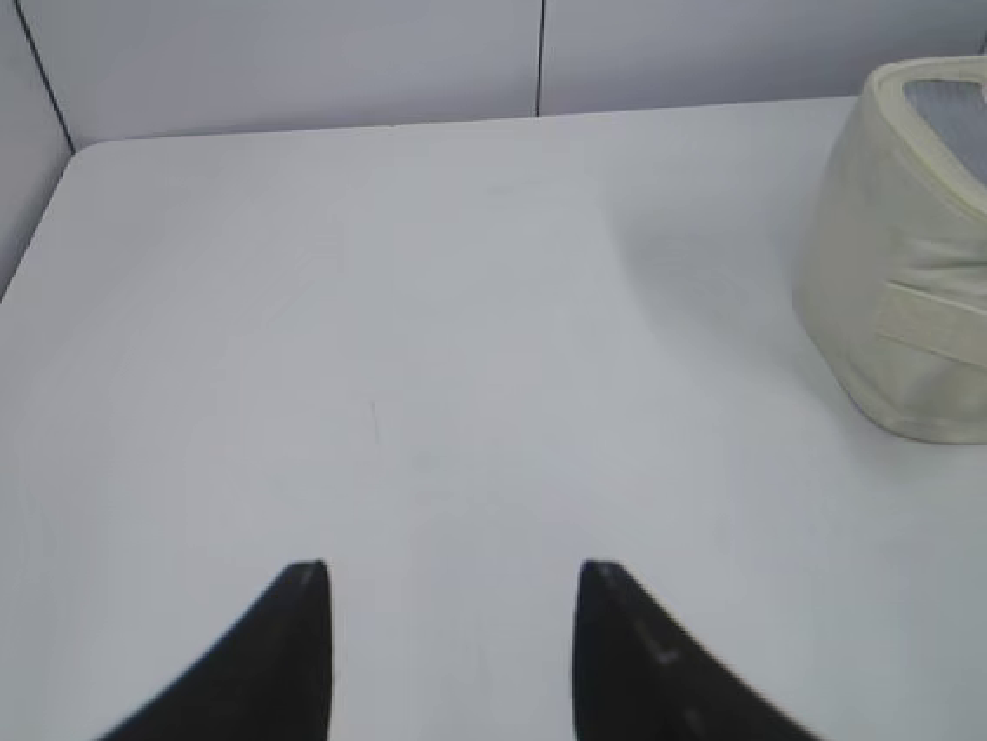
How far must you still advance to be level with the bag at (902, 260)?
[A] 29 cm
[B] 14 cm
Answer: [A] 29 cm
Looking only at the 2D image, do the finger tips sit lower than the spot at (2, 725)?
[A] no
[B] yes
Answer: [A] no
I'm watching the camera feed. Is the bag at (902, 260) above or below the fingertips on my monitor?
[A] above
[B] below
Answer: [A] above
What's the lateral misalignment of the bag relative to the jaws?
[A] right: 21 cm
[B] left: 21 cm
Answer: [A] right: 21 cm
